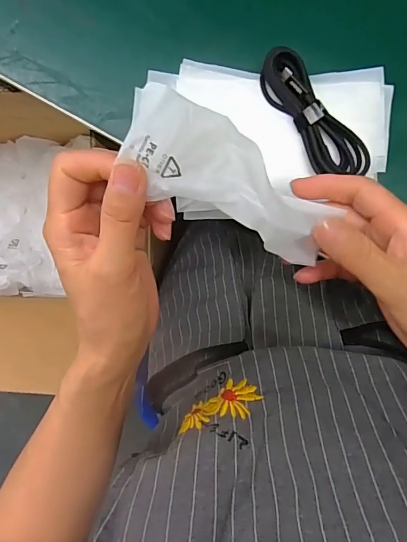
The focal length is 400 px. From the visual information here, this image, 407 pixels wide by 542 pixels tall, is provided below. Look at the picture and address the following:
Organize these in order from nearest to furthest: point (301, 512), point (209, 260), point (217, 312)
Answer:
point (301, 512)
point (217, 312)
point (209, 260)

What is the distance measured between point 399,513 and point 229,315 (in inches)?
8.62

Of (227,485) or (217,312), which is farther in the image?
(217,312)

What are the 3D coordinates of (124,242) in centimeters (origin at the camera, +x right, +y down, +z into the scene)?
(-4.0, -1.4, 19.8)

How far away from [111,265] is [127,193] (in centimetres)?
3.6

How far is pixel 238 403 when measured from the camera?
10.61 inches

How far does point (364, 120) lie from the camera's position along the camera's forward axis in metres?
0.309

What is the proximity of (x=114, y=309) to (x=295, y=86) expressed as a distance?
0.222m

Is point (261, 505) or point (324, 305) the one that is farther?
point (324, 305)

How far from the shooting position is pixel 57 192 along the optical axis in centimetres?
20.3

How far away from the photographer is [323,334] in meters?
0.344

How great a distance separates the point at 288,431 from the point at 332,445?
27 millimetres

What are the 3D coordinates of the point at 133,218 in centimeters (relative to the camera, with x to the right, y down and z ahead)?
(-3.5, -2.6, 19.8)

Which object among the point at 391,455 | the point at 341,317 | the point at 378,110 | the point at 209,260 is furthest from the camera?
the point at 209,260

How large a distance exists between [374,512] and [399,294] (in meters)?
0.113

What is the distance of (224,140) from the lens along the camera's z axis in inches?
8.14

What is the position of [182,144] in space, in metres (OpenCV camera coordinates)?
(-0.010, -0.062, 0.193)

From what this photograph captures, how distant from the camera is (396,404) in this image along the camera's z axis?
25.9cm

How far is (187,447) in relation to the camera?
238 millimetres

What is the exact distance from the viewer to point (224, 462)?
0.226m

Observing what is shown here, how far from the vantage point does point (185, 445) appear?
240 mm

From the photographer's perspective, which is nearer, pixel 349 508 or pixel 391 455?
pixel 349 508

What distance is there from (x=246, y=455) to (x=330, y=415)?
6.5 cm
